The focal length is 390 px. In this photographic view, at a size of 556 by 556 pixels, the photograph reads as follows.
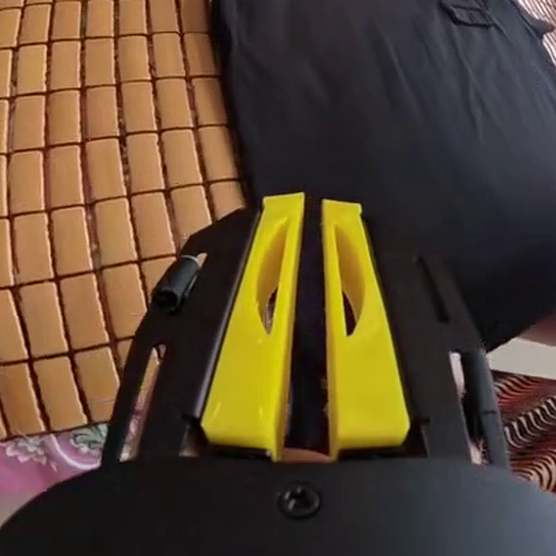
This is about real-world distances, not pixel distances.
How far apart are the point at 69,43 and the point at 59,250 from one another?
158 millimetres

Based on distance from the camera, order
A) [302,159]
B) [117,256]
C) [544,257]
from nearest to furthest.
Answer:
[117,256] → [302,159] → [544,257]

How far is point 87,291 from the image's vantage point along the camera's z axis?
0.22m

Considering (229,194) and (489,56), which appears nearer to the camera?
(229,194)

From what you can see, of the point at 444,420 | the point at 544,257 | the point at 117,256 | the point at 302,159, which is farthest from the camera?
the point at 544,257

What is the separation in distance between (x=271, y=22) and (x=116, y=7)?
136mm

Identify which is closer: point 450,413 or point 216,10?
point 450,413

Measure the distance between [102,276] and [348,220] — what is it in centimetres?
17.6

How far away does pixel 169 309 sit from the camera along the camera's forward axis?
0.283ft

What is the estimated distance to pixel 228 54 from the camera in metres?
0.27

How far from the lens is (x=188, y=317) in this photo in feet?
0.28

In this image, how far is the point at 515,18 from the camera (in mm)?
430

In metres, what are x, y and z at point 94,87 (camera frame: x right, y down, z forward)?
(-0.137, -0.130, 0.239)

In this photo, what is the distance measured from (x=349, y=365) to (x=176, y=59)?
275mm

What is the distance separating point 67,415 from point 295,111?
26.6cm

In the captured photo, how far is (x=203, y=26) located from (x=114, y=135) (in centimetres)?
12.3

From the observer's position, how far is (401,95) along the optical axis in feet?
1.06

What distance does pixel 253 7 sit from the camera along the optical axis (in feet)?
0.93

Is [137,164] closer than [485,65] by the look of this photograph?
Yes

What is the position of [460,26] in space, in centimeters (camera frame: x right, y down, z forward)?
(23.1, -31.1, 38.2)

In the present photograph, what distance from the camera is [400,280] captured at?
0.294ft

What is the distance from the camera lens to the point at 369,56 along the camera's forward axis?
1.052 ft

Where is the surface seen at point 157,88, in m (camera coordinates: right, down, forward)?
(-0.092, -0.134, 0.253)
